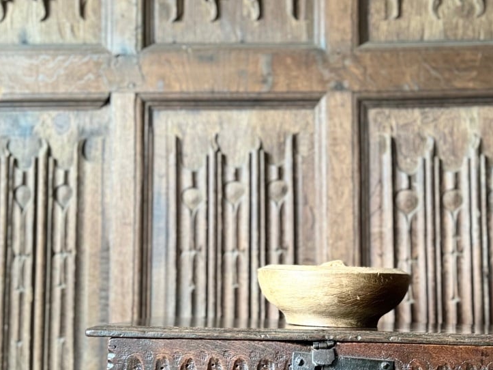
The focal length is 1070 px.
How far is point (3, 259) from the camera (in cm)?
161.8
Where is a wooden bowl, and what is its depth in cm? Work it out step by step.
Position in the image: (333, 293)
Endpoints: (260, 289), (404, 295)
Span in the image = √((404 - 260)² + (295 - 289)²) = 144 px
Actual span ≈ 17.2 cm
Depth = focal length · actual span / span in the image = 1070 · 17.2 / 144 = 127.8 cm
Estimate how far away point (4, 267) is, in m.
1.619
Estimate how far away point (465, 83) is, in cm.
159.4
